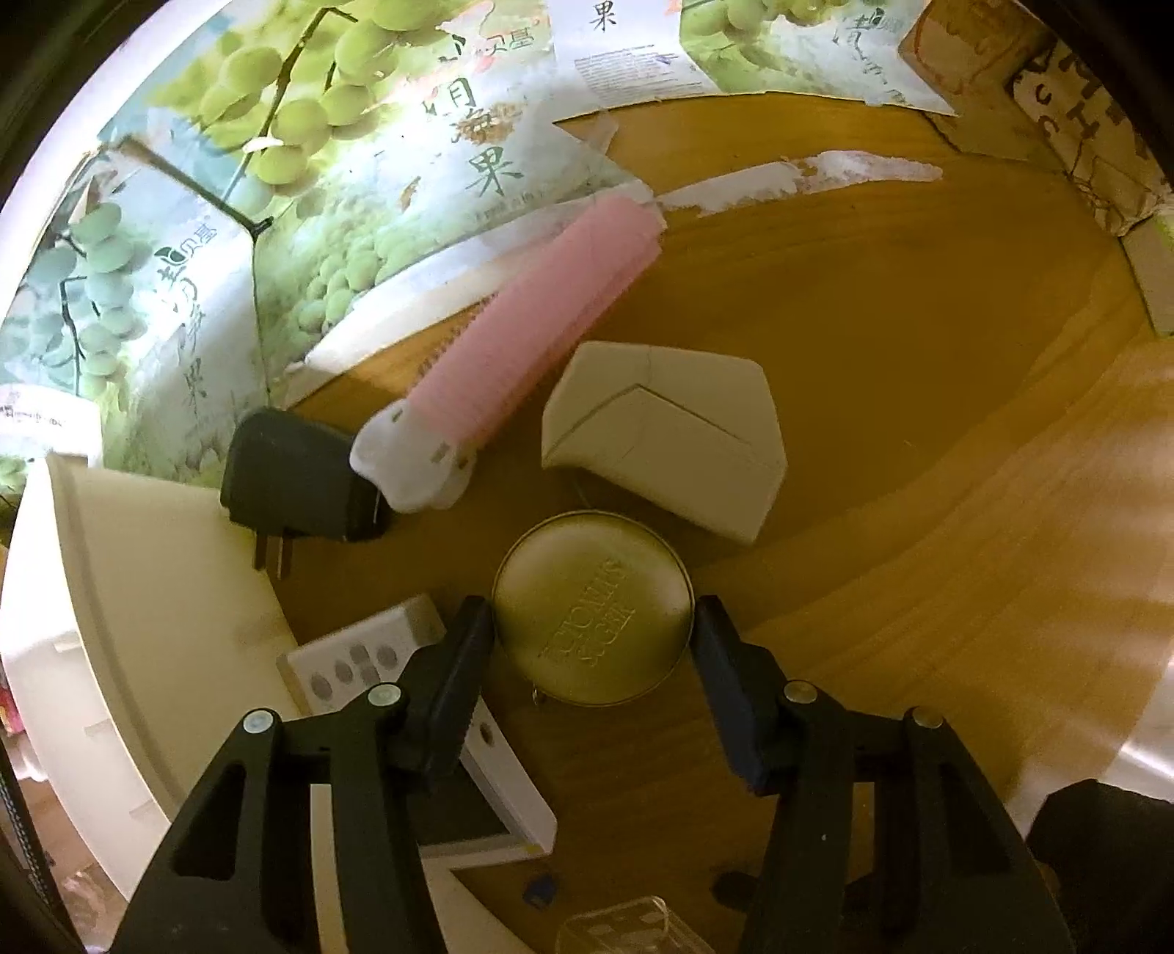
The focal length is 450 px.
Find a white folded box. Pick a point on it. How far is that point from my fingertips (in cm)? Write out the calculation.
Where the fingertips would meet: pixel (587, 609), depth ≈ 13.1 cm
White folded box: pixel (661, 448), depth ≈ 10.2 cm
Ahead = object depth - fingertip depth = 10.2 - 13.1 = -2.9 cm
Right of the fingertips ≈ 1.7 cm
Down from the fingertips ≈ -4.5 cm
Total distance = sqrt(ahead^2 + right^2 + down^2) = sqrt((-2.9)^2 + 1.7^2 + (-4.5)^2) = 5.6 cm
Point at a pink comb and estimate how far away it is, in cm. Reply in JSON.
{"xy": [529, 331], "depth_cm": 10.6}
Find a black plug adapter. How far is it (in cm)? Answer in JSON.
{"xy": [294, 478], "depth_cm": 10.7}
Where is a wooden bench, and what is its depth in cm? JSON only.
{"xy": [918, 412], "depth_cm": 12.2}
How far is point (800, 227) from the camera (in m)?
0.125
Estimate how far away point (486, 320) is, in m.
0.105
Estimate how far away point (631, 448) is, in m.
0.102
